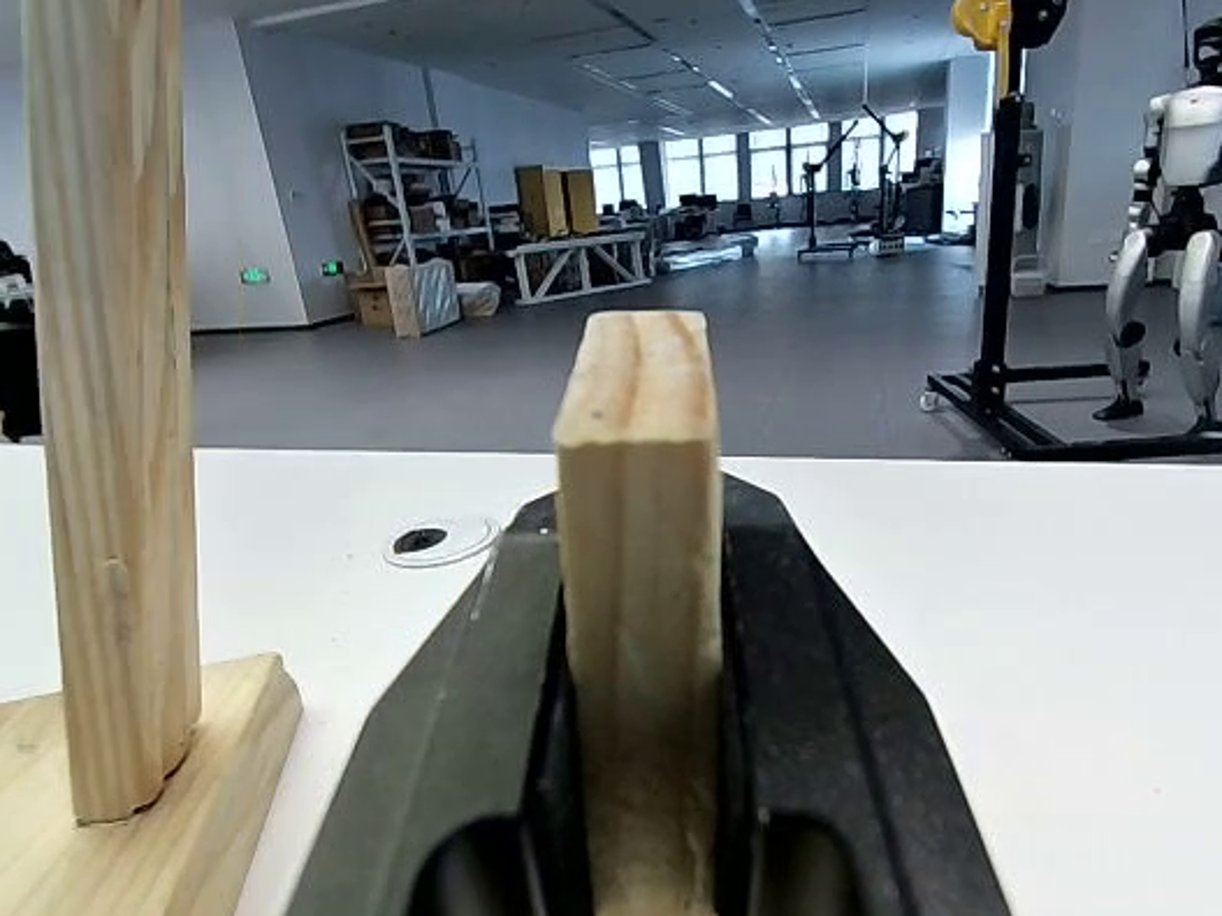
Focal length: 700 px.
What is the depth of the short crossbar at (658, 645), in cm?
5.9
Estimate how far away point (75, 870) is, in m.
0.140
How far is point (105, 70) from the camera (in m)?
0.134
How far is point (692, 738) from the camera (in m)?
0.062
